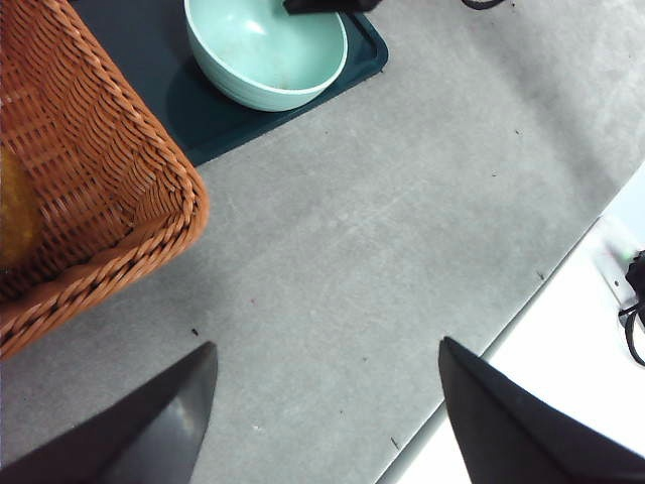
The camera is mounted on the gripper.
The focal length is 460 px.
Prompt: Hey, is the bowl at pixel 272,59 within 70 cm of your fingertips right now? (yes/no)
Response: Yes

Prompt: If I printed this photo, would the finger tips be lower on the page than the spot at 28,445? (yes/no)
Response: No

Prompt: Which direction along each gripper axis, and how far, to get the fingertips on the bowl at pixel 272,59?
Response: Left: 5.0 cm; up: 8.0 cm; forward: 31.5 cm

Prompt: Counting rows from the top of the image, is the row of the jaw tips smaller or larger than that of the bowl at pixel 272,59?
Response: Larger

